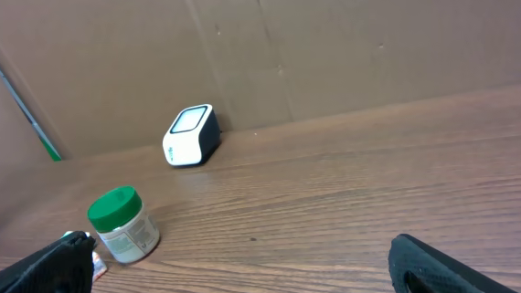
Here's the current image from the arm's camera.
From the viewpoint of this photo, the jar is 14.6 in away.
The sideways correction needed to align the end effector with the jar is 6.2 in left.
